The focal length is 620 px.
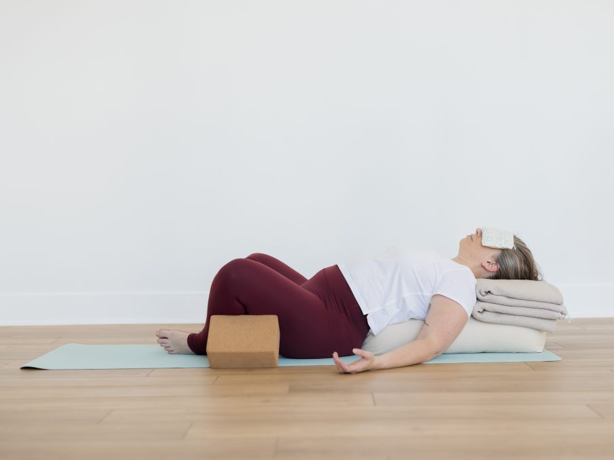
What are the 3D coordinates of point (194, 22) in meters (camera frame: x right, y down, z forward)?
(-0.68, -1.26, 3.75)

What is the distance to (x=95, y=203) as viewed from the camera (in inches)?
148

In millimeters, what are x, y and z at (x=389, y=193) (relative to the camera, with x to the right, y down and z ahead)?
(503, -221, 3723)

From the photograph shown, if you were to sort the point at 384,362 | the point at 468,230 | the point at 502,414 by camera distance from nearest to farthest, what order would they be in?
the point at 502,414
the point at 384,362
the point at 468,230

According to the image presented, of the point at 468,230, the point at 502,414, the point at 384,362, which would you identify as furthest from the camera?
the point at 468,230

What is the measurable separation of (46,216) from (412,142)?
89.5 inches

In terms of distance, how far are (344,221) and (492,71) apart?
1.29 m

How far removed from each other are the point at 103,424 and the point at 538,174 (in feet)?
9.81

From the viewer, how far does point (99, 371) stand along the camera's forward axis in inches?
92.2

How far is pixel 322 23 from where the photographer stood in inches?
147

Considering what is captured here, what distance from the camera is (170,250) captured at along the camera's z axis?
3.74 meters

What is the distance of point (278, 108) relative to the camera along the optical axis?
3737 mm

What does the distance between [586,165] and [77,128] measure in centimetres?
313

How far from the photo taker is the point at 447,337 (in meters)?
2.26

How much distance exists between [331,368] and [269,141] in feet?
5.85

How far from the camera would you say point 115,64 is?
3.76m

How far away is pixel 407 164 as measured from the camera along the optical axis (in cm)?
372

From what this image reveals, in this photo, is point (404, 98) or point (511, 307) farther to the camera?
point (404, 98)

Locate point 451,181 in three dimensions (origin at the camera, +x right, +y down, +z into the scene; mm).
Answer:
(883, -296, 3735)

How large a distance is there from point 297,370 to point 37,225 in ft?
7.36

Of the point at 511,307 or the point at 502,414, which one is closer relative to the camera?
the point at 502,414

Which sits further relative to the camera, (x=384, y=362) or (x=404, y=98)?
(x=404, y=98)

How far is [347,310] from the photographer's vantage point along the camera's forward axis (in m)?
2.44
